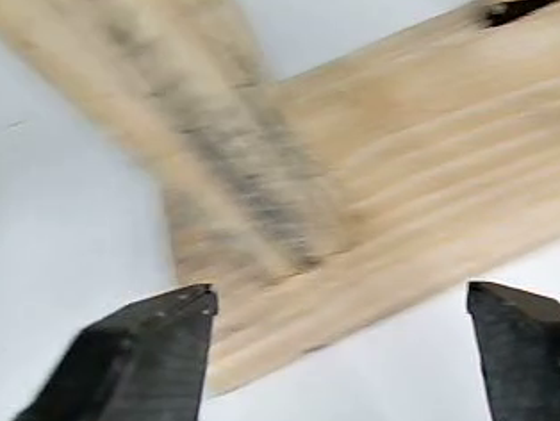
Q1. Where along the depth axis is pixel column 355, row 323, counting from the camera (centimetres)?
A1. 19.0 centimetres

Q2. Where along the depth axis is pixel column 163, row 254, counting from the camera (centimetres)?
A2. 25.3 centimetres

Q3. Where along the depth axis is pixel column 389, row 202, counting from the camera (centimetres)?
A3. 21.0 centimetres

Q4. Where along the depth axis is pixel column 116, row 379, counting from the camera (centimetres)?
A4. 6.4 centimetres

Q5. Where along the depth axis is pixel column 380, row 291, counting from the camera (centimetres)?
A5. 19.0 centimetres

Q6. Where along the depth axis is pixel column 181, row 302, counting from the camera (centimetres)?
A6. 9.2 centimetres

